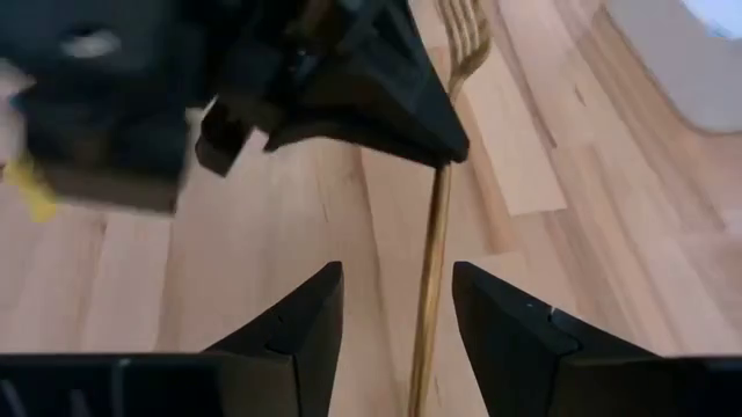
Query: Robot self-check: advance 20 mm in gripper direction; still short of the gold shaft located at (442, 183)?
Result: yes
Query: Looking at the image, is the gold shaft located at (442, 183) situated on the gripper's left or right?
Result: right
